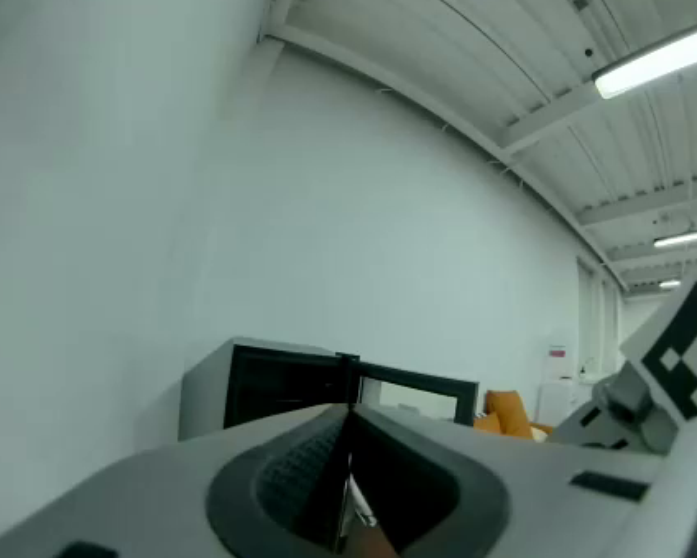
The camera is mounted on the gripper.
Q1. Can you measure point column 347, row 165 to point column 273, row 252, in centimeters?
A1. About 70 cm.

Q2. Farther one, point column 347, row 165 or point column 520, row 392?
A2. Point column 520, row 392.

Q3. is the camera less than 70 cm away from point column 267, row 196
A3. No.

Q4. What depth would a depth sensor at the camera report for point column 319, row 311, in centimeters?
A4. About 119 cm.

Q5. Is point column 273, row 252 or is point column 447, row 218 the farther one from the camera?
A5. Point column 447, row 218.

